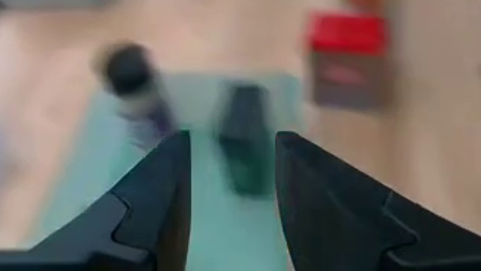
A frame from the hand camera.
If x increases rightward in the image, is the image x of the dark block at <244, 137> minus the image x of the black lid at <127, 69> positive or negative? Positive
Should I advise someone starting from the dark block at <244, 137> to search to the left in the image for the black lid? Yes
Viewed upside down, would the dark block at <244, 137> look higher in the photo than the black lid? Yes
